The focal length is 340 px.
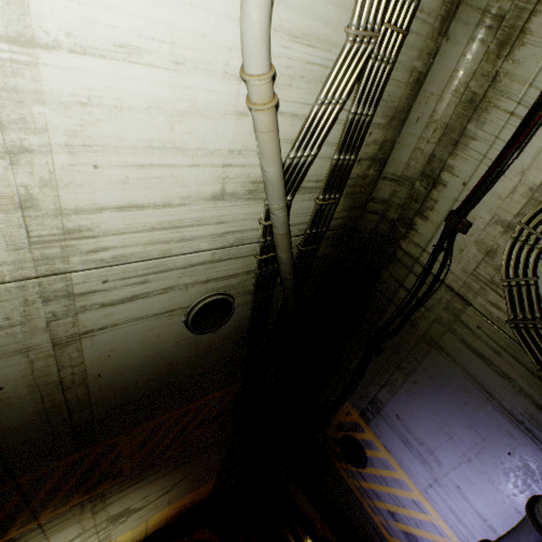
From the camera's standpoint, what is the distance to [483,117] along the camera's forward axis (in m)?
4.60

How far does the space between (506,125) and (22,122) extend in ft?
17.2

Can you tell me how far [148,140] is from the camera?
10.9ft

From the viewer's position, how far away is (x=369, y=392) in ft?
23.9

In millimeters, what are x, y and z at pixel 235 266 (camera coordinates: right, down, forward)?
(-502, -52, 5094)

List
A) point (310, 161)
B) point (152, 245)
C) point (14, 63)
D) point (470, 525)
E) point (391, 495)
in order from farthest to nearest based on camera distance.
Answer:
point (391, 495) → point (470, 525) → point (310, 161) → point (152, 245) → point (14, 63)

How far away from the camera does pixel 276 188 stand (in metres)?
4.16

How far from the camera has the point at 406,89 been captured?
469 centimetres

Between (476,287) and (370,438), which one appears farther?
(370,438)

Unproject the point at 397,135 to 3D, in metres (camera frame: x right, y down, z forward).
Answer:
(1.93, -2.05, 5.19)

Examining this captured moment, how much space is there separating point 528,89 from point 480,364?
12.7 ft

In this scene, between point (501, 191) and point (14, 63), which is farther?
point (501, 191)

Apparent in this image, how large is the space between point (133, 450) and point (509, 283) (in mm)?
7379

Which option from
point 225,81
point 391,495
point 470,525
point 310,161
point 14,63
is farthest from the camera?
point 391,495

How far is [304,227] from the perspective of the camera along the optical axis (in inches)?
213

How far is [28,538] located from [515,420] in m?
9.14

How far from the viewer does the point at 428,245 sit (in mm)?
5568

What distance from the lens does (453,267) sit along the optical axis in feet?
17.3

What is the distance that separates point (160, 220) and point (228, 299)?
1835 millimetres

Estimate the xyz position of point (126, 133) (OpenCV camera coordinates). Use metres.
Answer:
(-1.25, -1.19, 3.17)

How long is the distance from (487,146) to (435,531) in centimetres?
720

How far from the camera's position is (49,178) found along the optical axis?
121 inches
